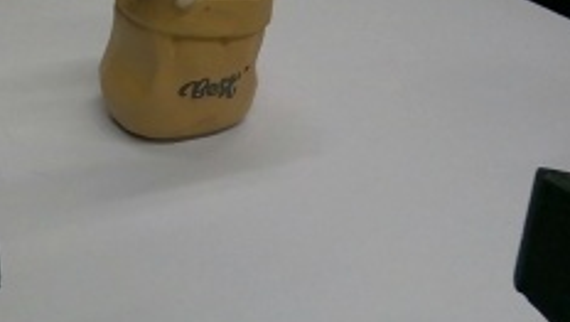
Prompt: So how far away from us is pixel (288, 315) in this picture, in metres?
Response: 0.201 metres

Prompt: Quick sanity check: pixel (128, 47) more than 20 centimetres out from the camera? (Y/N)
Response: Y

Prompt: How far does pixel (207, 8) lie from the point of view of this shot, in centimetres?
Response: 23.2 centimetres

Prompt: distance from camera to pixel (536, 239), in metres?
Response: 0.092 metres

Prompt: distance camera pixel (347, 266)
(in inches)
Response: 9.1 inches

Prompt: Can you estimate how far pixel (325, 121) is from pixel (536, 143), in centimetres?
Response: 13.6 centimetres

